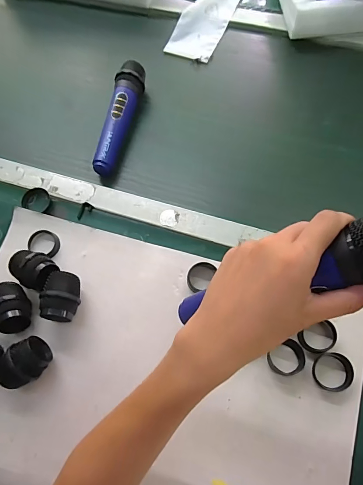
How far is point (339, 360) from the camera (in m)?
0.379
